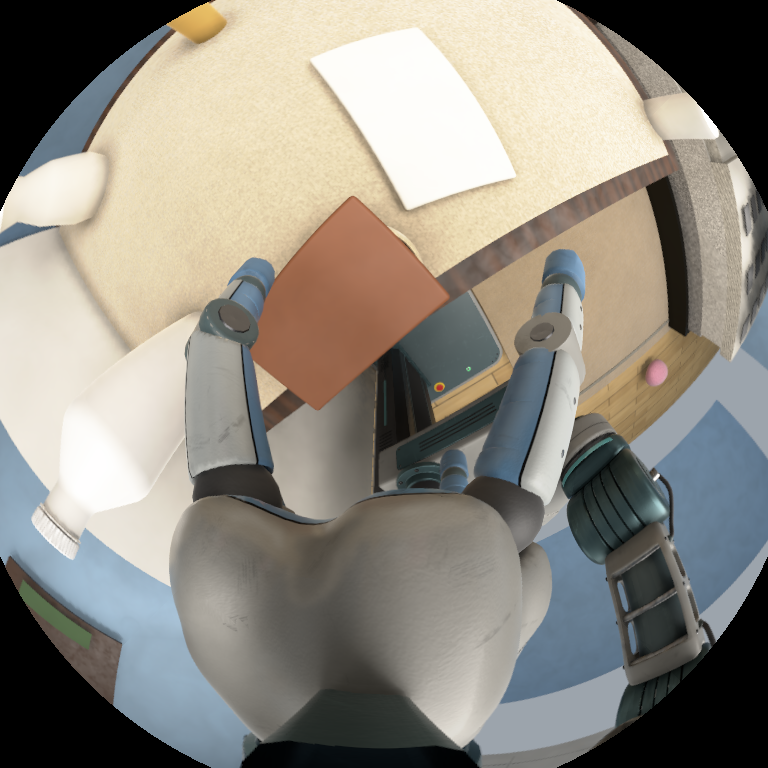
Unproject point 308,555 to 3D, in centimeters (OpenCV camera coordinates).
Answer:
(-1.2, 2.7, 3.2)

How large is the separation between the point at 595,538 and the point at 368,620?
1.023 ft

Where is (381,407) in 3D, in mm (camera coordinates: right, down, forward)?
(-7, 66, 713)

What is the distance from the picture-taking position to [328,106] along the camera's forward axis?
0.497 feet

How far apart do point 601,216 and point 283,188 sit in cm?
159.4

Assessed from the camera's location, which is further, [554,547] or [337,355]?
[554,547]

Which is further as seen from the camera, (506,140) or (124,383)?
(506,140)

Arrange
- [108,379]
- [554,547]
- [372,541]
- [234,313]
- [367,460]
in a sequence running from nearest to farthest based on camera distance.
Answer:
1. [372,541]
2. [234,313]
3. [108,379]
4. [367,460]
5. [554,547]

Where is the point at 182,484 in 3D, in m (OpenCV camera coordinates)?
(-0.328, 0.164, 0.299)

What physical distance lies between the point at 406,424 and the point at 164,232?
2.045 ft

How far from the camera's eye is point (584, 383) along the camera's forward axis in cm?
138.3

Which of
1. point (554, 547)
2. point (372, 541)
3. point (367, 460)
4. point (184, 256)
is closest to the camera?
point (372, 541)

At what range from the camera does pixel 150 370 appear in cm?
17.0

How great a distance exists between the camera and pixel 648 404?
154.5cm

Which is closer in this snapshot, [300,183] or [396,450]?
[300,183]

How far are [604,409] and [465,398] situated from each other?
1361 millimetres

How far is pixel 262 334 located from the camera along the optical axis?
0.22 m

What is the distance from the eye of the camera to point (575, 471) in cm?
25.1

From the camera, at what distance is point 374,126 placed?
0.16 meters

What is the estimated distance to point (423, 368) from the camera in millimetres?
1061

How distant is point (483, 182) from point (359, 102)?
0.16m

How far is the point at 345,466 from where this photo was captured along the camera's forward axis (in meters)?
0.71

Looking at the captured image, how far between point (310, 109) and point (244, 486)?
34.6 cm
